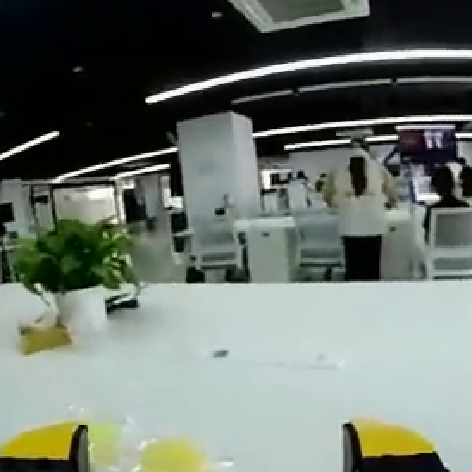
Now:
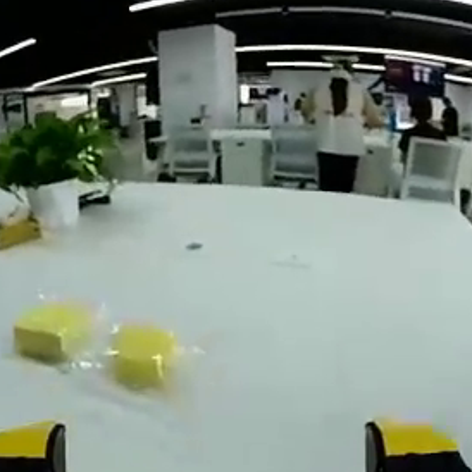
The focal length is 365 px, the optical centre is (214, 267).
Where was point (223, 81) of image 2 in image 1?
[243, 169]
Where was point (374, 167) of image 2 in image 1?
[398, 244]
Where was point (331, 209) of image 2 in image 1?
[356, 300]
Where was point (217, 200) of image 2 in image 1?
[244, 301]
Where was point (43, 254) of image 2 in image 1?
[73, 359]
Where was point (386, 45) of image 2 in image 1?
[396, 113]
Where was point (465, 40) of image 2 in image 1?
[471, 95]
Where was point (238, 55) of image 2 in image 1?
[256, 141]
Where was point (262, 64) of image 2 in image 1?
[280, 148]
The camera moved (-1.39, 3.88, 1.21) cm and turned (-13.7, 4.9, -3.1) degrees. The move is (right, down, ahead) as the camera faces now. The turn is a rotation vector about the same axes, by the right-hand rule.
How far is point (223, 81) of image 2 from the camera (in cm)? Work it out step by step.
Match in image 1: (243, 169)
Lens distortion: too large to triangulate
Depth by eye ≈ 517.7 cm
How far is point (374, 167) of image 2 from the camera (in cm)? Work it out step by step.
Match in image 1: (398, 244)
Lens distortion: too large to triangulate
Depth by eye ≈ 283.9 cm
